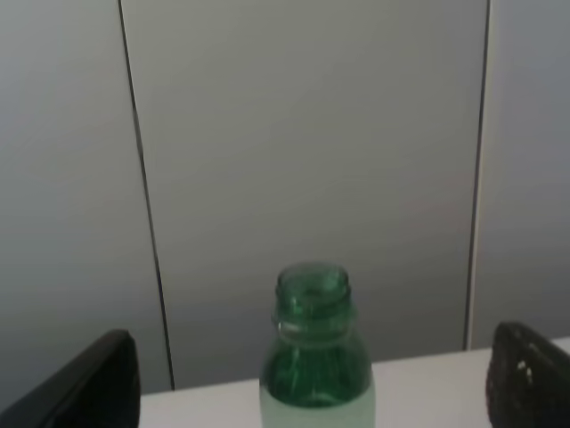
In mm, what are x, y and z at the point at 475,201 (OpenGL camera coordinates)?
(212, 18, -622)

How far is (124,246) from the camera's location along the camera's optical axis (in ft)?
1.862

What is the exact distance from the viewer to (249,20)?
0.505 meters

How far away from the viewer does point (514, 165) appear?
606 millimetres

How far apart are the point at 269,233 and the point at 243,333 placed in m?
0.130

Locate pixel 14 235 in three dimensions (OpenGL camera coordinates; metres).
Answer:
(-0.273, -0.018, -0.542)

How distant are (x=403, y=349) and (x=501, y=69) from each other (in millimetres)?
350

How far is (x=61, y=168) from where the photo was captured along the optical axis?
1.727ft

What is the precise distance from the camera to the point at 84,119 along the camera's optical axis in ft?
1.683

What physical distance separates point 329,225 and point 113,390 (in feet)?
1.677

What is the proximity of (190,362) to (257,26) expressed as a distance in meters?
0.380

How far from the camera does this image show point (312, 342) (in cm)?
26.7

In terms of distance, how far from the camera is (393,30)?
52.9 cm

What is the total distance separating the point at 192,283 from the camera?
598mm

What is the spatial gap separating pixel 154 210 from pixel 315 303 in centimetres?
33.5

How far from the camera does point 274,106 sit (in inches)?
21.22

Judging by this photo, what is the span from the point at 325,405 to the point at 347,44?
0.371m

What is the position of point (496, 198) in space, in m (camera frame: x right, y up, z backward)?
(0.236, 0.022, -0.621)
